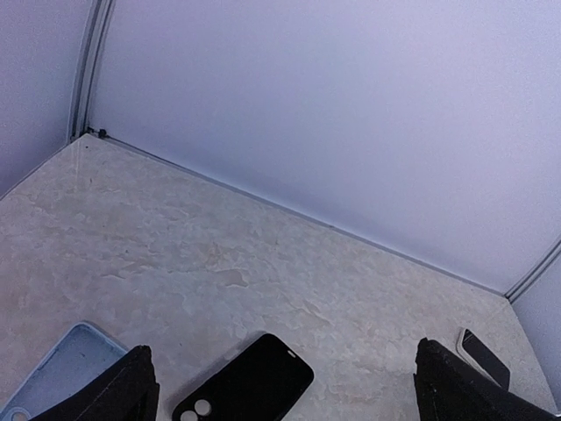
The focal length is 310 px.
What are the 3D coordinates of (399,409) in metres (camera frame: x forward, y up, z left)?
(0.314, -0.249, -0.148)

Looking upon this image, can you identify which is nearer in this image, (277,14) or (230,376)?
(230,376)

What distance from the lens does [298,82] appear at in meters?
0.46

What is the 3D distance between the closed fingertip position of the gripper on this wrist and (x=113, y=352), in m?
0.23

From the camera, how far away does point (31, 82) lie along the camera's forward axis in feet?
1.01

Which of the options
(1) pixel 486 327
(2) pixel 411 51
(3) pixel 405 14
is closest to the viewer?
(3) pixel 405 14

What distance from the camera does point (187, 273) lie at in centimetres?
35.8

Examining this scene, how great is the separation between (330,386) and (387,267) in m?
0.30

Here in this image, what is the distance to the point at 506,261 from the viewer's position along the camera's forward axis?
0.68m

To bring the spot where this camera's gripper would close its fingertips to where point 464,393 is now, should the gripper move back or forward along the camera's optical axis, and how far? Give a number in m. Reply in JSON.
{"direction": "back", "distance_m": 0.032}

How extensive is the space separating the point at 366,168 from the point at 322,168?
0.270 feet

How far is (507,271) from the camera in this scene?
0.70 m

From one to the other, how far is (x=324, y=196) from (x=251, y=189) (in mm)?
139

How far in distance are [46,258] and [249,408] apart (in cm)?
26.8

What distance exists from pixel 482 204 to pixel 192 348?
2.052ft

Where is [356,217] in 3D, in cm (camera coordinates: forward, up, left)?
(60.5, -1.4, -14.9)

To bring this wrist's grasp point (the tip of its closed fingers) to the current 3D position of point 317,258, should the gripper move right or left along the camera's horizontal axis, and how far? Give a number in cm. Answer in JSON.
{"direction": "right", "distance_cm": 5.7}

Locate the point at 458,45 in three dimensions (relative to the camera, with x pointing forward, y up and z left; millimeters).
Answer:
(407, 276, -294)

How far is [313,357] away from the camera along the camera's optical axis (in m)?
0.34

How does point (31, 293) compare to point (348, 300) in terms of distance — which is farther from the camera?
point (348, 300)

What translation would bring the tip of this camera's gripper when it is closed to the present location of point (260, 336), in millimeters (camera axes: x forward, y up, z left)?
(238, -92, 25)

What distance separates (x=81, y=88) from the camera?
0.43 metres

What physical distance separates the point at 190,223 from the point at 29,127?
0.30 m

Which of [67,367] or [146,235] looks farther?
[146,235]

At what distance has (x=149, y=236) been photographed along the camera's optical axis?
0.38 metres

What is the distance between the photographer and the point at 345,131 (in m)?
0.51

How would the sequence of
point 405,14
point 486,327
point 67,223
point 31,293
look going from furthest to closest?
point 486,327, point 405,14, point 67,223, point 31,293
